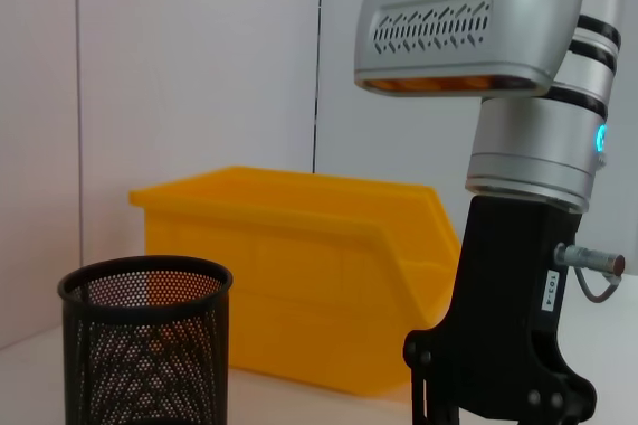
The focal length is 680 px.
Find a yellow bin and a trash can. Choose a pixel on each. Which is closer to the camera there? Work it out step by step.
Yellow bin: pixel (341, 263), depth ≈ 42.1 cm
Trash can: pixel (144, 318), depth ≈ 30.0 cm
Depths: 30.0 < 42.1
Closer to the camera: trash can
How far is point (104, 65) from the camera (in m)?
0.556
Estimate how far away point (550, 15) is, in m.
0.224
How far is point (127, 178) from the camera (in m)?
0.591
